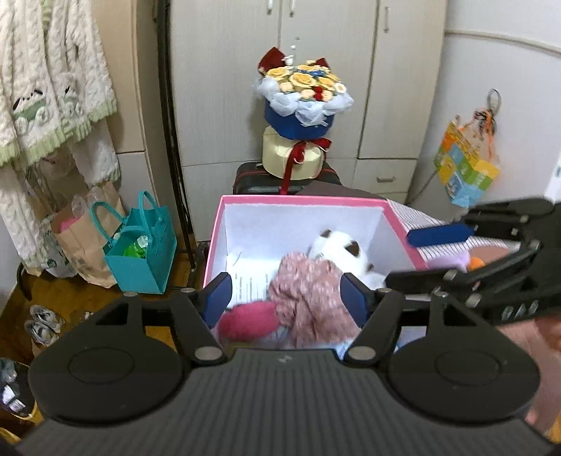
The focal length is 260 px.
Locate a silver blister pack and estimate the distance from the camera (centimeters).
No silver blister pack in view
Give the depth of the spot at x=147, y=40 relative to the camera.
73.3 cm
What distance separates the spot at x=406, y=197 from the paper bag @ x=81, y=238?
144.2 cm
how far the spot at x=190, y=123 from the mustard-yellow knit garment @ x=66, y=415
Can't see any mustard-yellow knit garment
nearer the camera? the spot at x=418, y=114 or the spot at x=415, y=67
The spot at x=415, y=67
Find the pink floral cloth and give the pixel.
x=312, y=298
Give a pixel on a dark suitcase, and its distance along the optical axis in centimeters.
x=252, y=180, 80.5 cm
